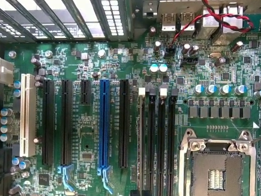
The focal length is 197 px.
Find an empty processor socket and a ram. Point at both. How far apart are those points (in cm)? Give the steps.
Empty processor socket: at (215, 179), depth ~ 20.0 cm
Ram: at (141, 145), depth ~ 20.5 cm
Gap in the image plane ~ 8.3 cm
Depth gap = 20.5 - 20.0 = 0.5 cm
Distance = sqrt(gap in the image plane**2 + depth gap**2) = sqrt(8.3**2 + 0.5**2) = 8.3 cm
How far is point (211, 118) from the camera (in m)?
0.201
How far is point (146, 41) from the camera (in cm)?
20.7
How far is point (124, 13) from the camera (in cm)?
15.5
